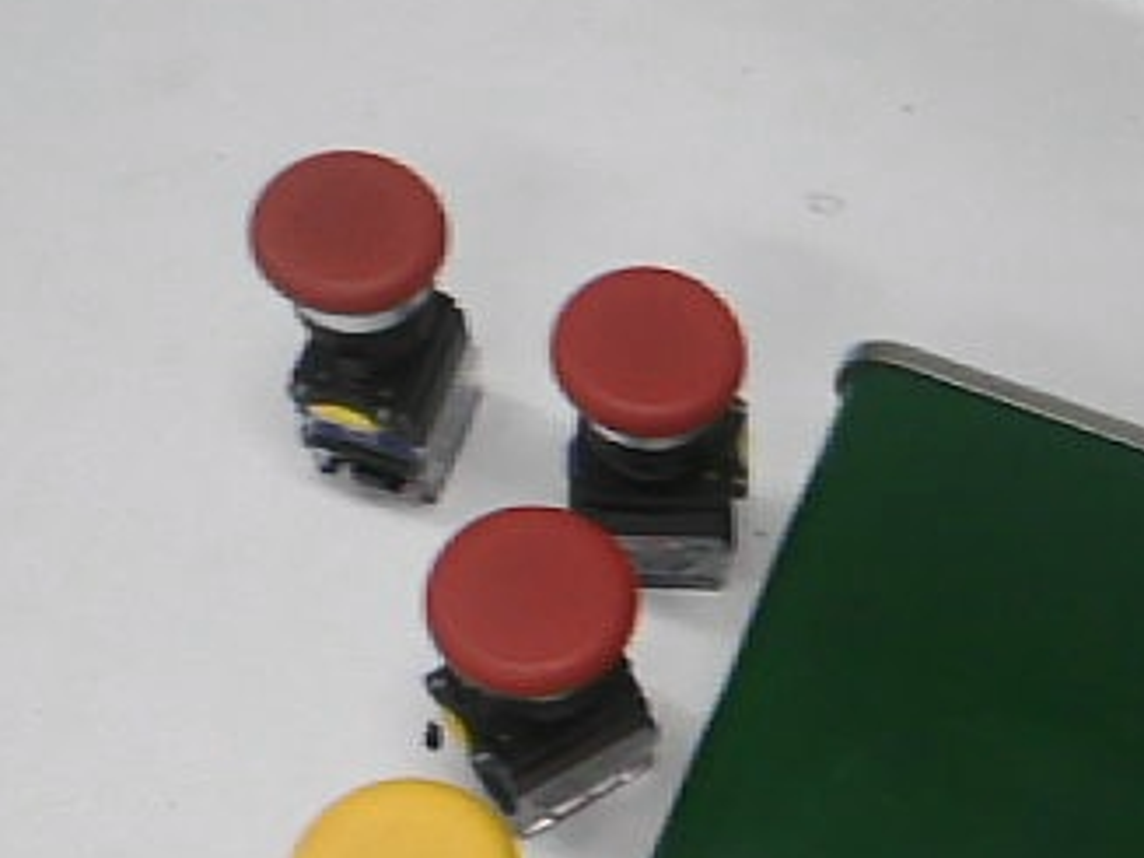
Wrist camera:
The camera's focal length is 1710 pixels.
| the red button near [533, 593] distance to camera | 0.31 m |
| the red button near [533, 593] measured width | 0.04 m |
